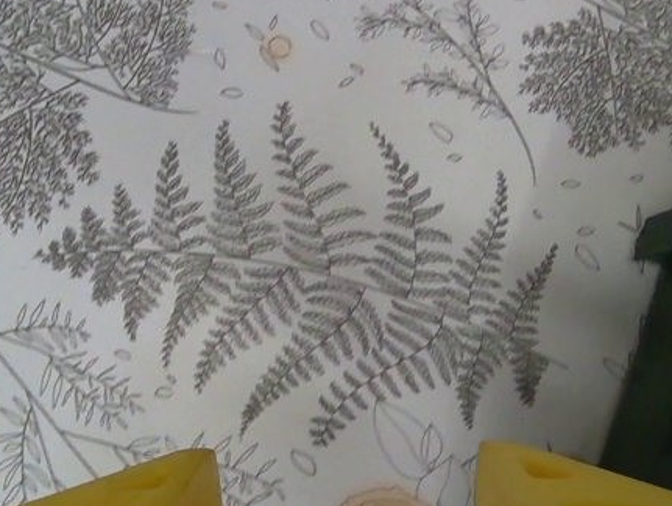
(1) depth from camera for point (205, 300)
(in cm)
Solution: 18.5 cm
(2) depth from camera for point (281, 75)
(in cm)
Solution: 19.5 cm
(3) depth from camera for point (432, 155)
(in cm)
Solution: 19.2 cm
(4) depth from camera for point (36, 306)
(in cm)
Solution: 18.4 cm
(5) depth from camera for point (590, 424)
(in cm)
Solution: 18.1 cm
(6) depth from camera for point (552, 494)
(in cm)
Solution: 7.3 cm
